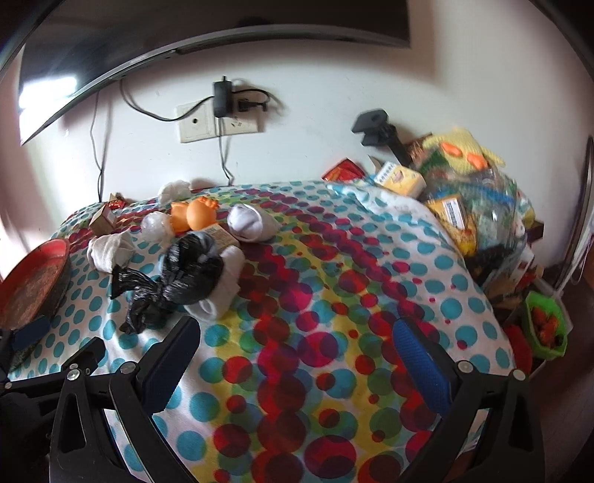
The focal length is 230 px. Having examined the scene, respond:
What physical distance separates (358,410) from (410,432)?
0.148ft

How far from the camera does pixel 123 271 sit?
0.165 meters

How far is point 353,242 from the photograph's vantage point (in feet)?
0.975

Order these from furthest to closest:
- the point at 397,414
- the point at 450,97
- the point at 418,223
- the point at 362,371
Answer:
the point at 450,97 → the point at 418,223 → the point at 362,371 → the point at 397,414

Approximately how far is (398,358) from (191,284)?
0.180 meters

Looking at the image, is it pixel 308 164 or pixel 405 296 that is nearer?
pixel 405 296

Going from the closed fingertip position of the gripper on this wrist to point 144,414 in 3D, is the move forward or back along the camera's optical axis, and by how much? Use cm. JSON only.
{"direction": "back", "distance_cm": 8.8}

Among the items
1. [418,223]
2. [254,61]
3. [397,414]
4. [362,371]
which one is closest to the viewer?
[397,414]

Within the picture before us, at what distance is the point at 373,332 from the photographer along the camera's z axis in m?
0.186

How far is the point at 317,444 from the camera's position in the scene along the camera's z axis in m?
0.113

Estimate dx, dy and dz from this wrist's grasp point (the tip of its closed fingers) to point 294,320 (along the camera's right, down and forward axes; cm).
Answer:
(-0.3, 2.5, 7.4)

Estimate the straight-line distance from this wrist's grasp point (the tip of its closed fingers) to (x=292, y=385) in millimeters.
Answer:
68

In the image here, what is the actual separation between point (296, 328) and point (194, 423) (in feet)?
0.395

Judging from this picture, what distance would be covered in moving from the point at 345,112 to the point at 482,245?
376mm

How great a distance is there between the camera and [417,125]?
0.421 meters

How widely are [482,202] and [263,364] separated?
451 millimetres

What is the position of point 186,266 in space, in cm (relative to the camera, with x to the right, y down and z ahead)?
(-9.0, 1.2, 17.1)

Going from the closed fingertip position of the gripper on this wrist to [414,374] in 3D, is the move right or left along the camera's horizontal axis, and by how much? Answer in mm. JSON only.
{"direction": "right", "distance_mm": 49}

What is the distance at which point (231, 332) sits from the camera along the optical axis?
7.56 inches

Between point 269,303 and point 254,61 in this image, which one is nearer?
point 269,303

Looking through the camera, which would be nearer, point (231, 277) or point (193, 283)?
point (193, 283)

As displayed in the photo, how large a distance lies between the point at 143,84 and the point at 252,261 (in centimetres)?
46.6

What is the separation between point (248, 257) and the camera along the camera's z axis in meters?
0.281

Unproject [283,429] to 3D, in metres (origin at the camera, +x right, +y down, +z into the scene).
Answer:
(-0.009, 0.122, 0.123)

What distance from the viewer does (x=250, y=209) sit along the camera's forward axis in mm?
287

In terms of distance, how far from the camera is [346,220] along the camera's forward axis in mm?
343

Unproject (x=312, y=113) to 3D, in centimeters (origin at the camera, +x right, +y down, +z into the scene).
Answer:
(3.4, -28.4, 40.5)
